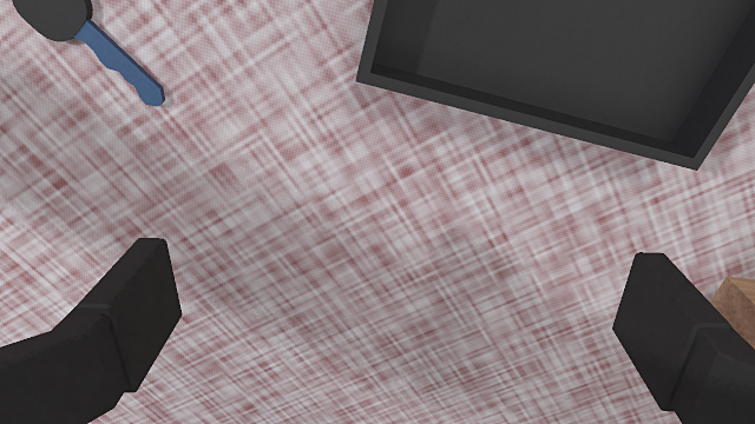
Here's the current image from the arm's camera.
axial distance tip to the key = 7 cm
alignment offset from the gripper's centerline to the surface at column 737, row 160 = Right 12 cm and up 0 cm
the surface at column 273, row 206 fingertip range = 9 cm
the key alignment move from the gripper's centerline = Left 9 cm and up 4 cm
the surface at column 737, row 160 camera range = 16 cm
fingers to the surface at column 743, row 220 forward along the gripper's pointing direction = 7 cm
